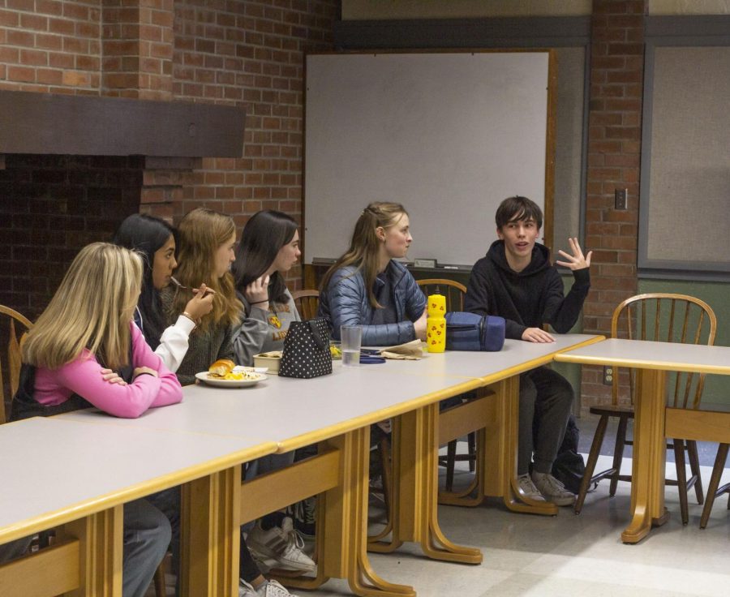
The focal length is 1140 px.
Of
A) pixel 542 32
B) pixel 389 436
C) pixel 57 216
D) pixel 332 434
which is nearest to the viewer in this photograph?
pixel 332 434

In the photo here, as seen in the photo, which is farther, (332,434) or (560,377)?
(560,377)

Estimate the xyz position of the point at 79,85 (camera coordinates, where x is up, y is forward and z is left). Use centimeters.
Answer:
(90, 481, 121)

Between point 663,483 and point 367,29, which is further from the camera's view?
point 367,29

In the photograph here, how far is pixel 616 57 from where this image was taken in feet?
20.0

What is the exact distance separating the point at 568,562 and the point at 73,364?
1919 millimetres

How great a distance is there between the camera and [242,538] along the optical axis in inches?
130

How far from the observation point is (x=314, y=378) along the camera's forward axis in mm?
3525

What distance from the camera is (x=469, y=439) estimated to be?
501 cm

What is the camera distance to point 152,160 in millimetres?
4875

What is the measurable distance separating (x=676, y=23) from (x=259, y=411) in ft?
13.0

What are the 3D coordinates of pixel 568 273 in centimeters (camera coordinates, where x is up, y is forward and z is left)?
(14, 625, -112)

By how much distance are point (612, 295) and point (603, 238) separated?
0.32m

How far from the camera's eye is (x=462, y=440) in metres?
5.85

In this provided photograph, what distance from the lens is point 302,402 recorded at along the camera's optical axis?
3145mm

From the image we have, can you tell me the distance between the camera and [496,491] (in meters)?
4.47

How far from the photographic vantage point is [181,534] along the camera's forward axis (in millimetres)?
2881

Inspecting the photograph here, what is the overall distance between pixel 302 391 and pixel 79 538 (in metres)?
1.02

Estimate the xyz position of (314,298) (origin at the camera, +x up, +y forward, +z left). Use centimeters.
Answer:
(0, 515, 23)

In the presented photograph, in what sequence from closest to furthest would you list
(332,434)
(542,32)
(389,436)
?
(332,434) → (389,436) → (542,32)

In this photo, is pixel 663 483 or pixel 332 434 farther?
pixel 663 483

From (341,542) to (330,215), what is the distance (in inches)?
126

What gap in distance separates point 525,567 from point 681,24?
11.1 feet
